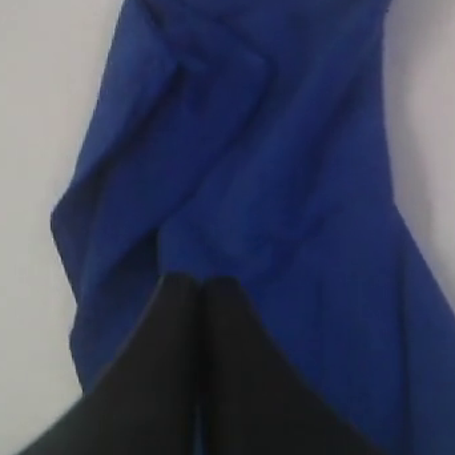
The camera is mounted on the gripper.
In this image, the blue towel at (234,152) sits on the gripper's right.
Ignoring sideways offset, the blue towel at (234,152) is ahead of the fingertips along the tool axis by 16.6 cm.
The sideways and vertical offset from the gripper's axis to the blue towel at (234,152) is 1.9 cm to the right and 2.8 cm down.
